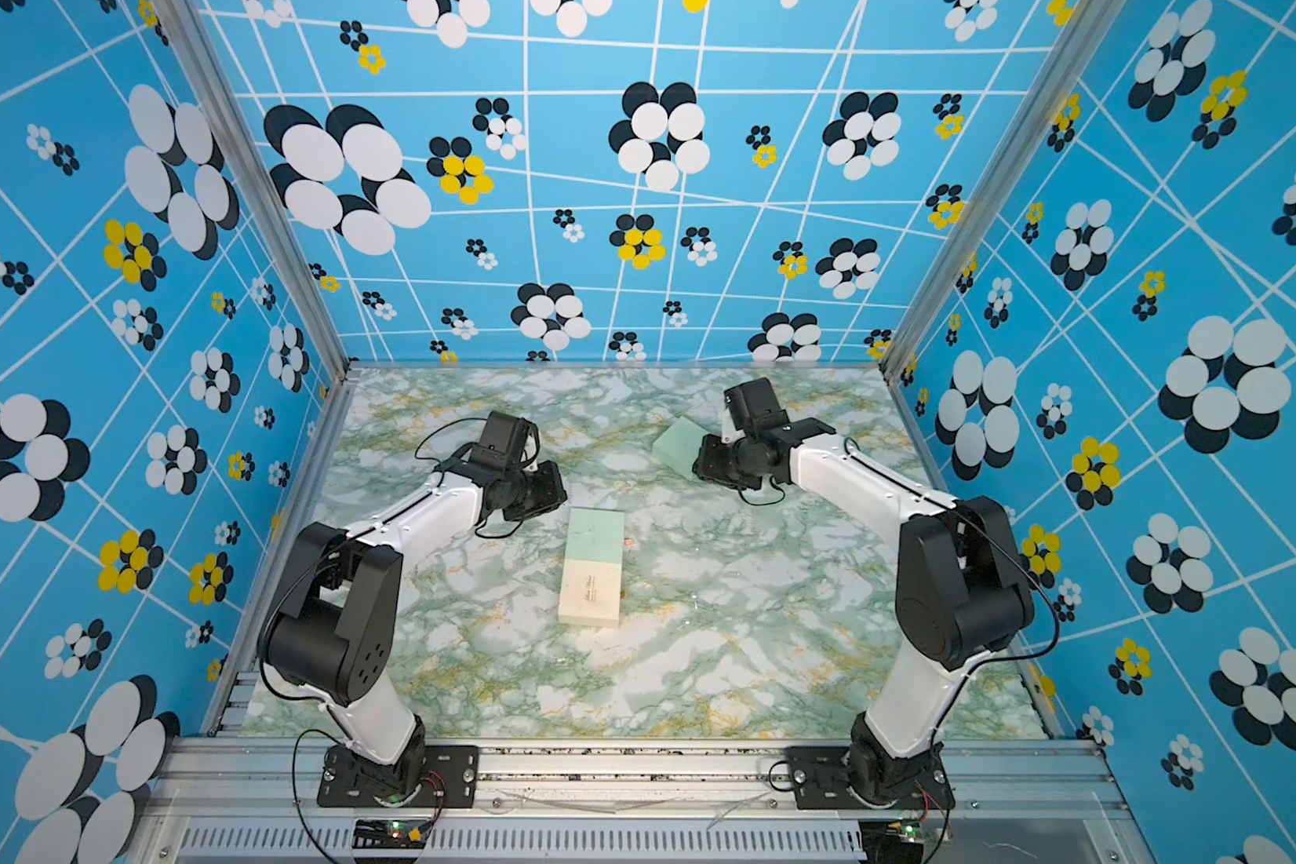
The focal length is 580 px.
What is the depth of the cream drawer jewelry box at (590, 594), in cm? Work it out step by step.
Edge pixels: (557, 590), (622, 597)
Physical span ~ 10.0 cm
Span in pixels = sqrt((622 - 557)**2 + (597 - 590)**2) = 65 px
Distance from the camera = focal length * physical span / span in pixels = 580 * 10.0 / 65 = 89.2 cm
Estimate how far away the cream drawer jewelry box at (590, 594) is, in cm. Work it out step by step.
Edge pixels: (586, 626), (593, 562)
Physical span ~ 9.5 cm
Span in pixels = sqrt((593 - 586)**2 + (626 - 562)**2) = 64 px
Distance from the camera = focal length * physical span / span in pixels = 580 * 9.5 / 64 = 86.1 cm
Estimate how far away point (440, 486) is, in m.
0.635
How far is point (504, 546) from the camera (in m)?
0.967
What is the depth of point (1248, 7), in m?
0.598
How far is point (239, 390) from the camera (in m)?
0.929
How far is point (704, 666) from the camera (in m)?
0.843
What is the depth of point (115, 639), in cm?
69.4
